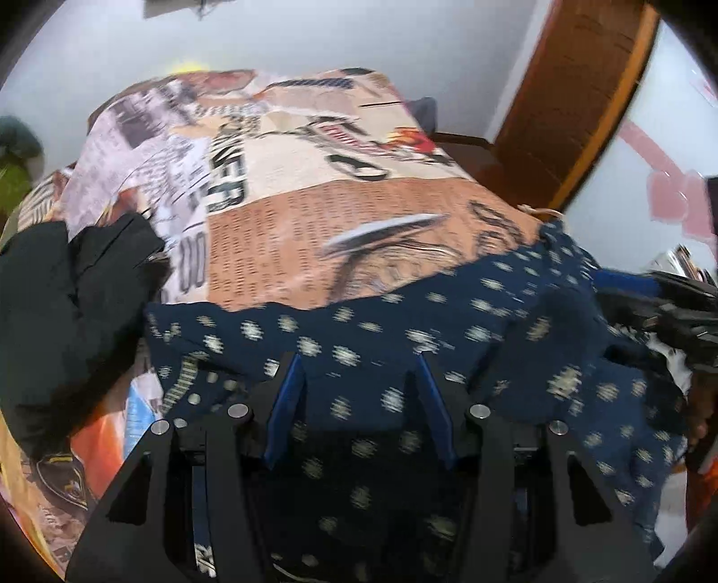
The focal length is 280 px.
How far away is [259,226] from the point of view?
0.718 feet

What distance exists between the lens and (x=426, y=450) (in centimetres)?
11.5

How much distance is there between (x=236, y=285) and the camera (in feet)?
0.644

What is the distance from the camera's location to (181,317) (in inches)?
5.32

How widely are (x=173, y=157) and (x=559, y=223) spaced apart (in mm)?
458

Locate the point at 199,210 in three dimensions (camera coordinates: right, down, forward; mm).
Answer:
(-150, -74, 220)

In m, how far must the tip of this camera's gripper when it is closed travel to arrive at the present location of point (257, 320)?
0.063

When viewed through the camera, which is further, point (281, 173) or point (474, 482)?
point (281, 173)

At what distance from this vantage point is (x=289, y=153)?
0.816 feet

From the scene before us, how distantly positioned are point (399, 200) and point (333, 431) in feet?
0.653

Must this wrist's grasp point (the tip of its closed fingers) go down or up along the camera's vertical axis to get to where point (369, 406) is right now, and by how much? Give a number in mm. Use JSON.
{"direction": "down", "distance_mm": 25}

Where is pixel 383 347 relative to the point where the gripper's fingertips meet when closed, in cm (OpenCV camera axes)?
(1.3, -0.3, 1.9)

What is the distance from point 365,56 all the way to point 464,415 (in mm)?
1560

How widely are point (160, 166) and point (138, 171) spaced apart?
3.8 cm

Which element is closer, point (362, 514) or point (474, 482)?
point (474, 482)

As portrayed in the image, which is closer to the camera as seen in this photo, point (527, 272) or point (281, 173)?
point (527, 272)

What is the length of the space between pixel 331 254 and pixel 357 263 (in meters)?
0.022

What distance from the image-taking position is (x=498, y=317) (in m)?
0.149

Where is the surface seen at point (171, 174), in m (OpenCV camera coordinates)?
(-0.222, -0.136, 0.249)

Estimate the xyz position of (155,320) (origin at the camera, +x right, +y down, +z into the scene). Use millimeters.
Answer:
(-126, 19, 136)

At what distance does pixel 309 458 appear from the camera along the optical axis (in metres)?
0.119

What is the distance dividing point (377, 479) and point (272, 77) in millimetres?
689

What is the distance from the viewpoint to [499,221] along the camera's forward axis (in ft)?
0.805

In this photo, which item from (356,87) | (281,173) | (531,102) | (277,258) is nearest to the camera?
(277,258)

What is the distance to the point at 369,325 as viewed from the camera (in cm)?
15.8

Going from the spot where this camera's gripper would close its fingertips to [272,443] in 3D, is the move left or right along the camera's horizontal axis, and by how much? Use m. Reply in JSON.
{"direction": "left", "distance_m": 0.024}

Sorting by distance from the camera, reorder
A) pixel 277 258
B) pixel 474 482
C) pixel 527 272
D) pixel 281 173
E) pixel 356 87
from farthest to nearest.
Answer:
pixel 356 87, pixel 281 173, pixel 277 258, pixel 527 272, pixel 474 482
